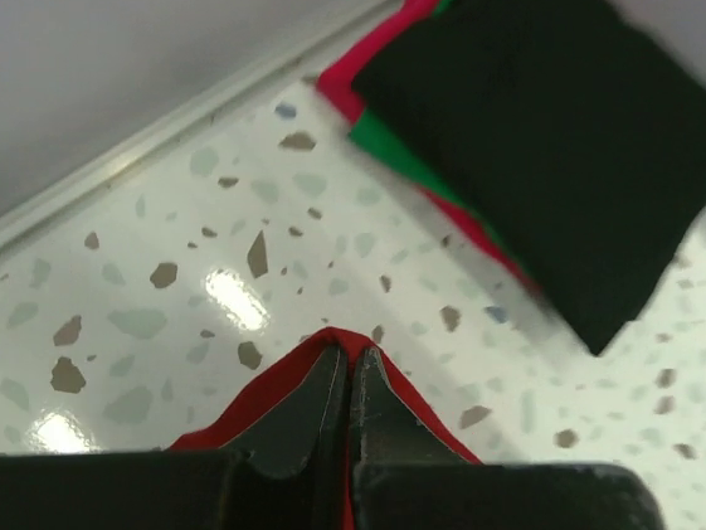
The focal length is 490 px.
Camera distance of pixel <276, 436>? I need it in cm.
Around 8.2 cm.
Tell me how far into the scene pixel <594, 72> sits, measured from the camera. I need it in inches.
Around 13.7 in.
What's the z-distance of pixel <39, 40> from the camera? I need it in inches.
Around 10.0 in.
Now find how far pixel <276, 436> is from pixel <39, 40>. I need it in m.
Around 0.265 m.
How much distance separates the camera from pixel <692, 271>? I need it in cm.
Around 42.7 cm.
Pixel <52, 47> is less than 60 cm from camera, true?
Yes.
